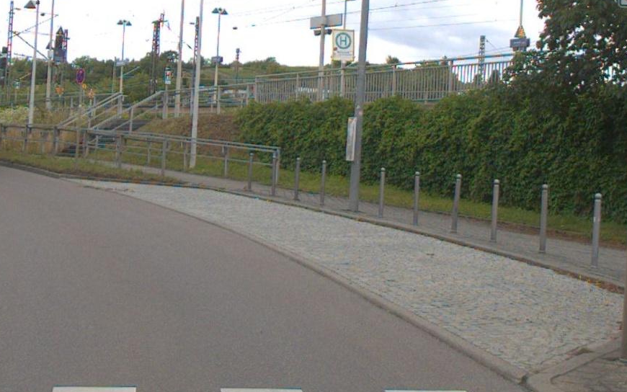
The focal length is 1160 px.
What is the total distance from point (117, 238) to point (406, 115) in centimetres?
1838

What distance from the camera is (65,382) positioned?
7144 millimetres

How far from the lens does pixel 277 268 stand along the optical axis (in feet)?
43.4

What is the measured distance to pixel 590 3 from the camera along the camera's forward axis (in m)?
25.4

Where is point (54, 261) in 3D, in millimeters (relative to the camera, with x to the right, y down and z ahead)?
(-2971, 723, 13256)

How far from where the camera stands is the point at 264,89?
131 ft

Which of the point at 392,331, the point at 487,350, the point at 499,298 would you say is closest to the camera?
the point at 487,350

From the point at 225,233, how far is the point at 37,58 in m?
32.0

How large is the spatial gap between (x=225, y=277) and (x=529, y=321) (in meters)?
3.71

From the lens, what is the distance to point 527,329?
9.31m

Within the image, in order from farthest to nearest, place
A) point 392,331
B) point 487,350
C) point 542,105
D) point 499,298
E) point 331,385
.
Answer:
point 542,105 → point 499,298 → point 392,331 → point 487,350 → point 331,385

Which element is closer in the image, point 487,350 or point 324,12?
point 487,350

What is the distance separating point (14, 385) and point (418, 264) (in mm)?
7342

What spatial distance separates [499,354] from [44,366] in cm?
308

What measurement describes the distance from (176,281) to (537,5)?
16.6 metres

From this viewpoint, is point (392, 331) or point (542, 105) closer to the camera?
point (392, 331)

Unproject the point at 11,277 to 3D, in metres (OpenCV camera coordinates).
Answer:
(-3.10, 0.79, 11.86)

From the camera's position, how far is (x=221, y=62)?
74785 mm

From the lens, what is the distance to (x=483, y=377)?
7.53 m

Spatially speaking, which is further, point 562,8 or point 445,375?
point 562,8

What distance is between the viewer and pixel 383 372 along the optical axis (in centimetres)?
769

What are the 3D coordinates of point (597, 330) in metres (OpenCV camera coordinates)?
(2.26, 1.02, 9.48)

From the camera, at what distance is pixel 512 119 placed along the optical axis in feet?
99.4
